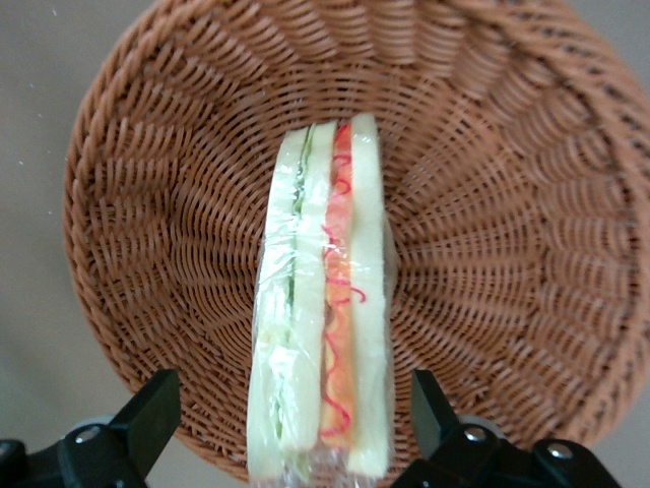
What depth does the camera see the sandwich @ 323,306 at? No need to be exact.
6 inches
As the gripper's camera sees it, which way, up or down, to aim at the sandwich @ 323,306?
Up
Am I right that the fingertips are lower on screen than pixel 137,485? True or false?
False
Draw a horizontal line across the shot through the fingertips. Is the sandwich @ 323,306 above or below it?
Above
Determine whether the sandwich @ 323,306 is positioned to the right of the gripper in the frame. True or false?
True
